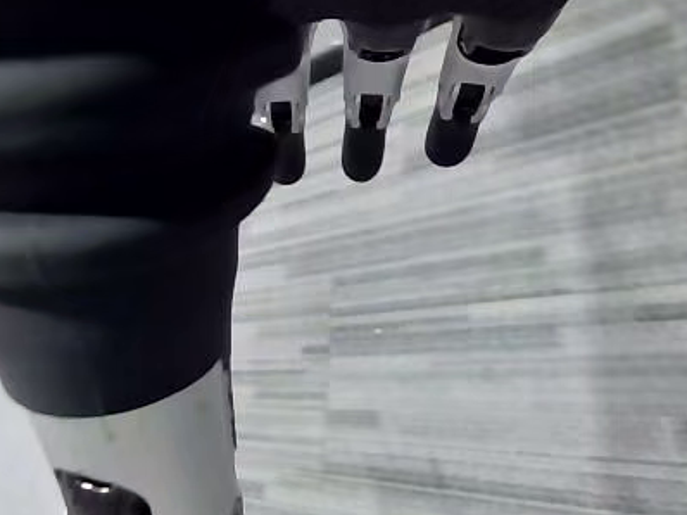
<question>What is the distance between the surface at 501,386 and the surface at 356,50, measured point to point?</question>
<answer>Just about 0.607 m.</answer>
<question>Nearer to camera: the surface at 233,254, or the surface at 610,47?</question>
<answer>The closer one is the surface at 233,254.</answer>
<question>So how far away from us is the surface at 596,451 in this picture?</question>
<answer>The surface at 596,451 sits about 0.590 m away.</answer>
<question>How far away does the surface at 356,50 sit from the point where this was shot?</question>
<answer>About 0.124 m.</answer>
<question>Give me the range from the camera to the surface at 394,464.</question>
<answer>It's roughly 0.707 m from the lens.</answer>
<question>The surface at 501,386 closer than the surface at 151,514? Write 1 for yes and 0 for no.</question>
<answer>0</answer>
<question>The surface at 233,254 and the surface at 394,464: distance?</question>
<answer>approx 0.706 m</answer>
